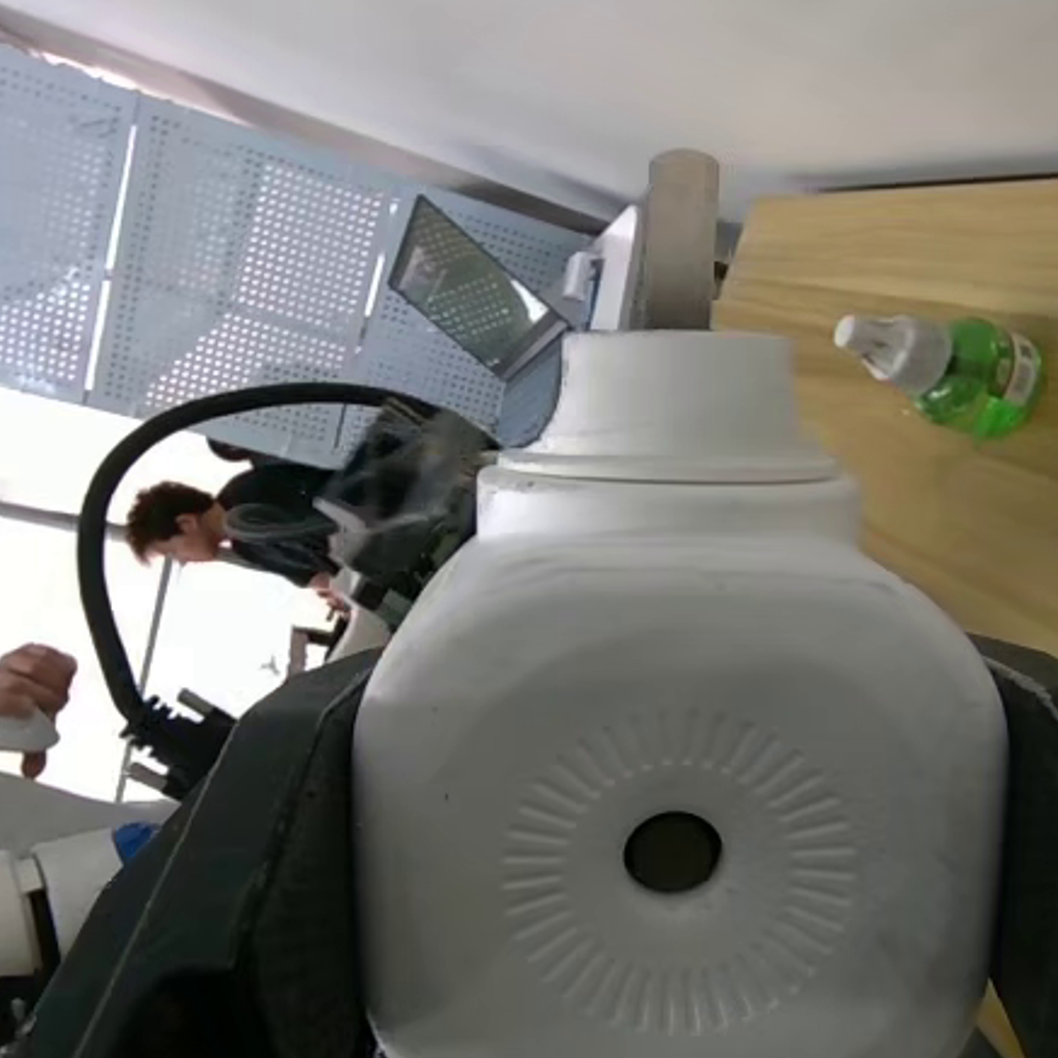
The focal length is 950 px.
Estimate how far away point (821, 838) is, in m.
0.077
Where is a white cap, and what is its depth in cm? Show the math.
Pixel: (906, 352)
Edge pixels: (843, 319), (945, 370)
Size in the image = √((945 - 843)² + (370 - 319)²) = 114 px
Real size ≈ 4.5 cm
Distance = focal length × real size / size in the image = 950 × 4.5 / 114 = 37.5 cm
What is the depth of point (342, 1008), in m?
0.076
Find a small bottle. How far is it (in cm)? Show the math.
Pixel: (972, 371)
Edge pixels: (836, 327), (1037, 398)
Size in the image = √((1037 - 836)² + (398 - 327)²) = 213 px
Real size ≈ 8.3 cm
Distance = focal length × real size / size in the image = 950 × 8.3 / 213 = 37.0 cm
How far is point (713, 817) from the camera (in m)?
0.078
